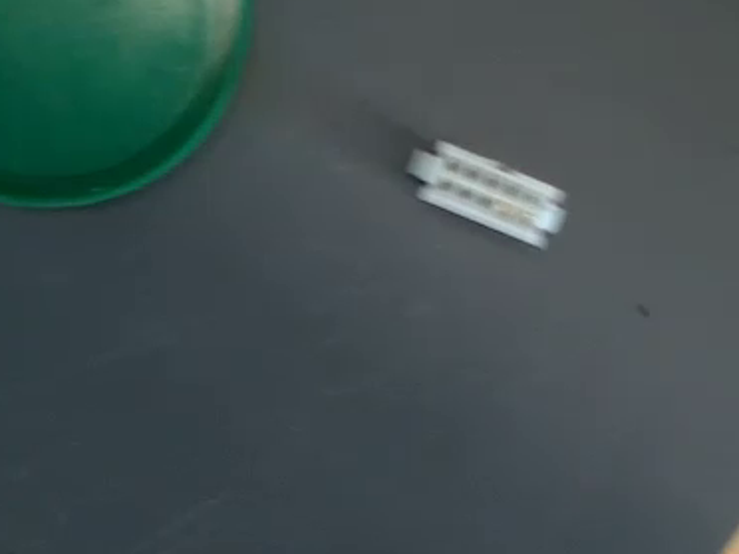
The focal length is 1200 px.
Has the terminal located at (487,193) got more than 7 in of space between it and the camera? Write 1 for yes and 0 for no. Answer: 1
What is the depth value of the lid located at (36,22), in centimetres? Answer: 24.7
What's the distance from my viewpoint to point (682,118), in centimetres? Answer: 25.3
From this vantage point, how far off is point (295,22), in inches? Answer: 9.8
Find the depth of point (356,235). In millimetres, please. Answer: 254
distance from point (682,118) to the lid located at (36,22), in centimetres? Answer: 13.2
